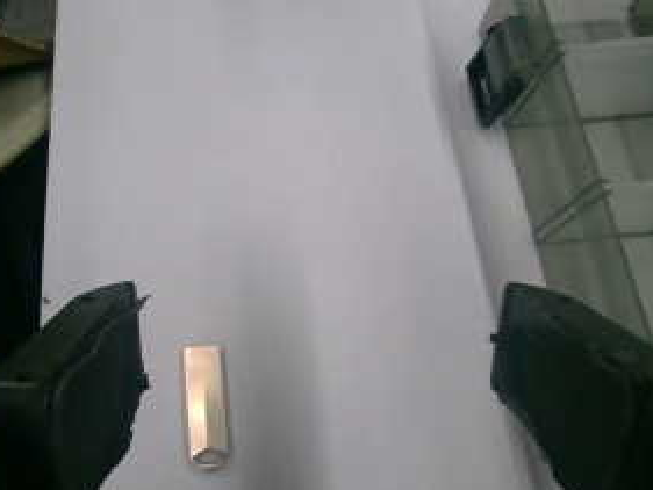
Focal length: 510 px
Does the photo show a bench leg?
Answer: no
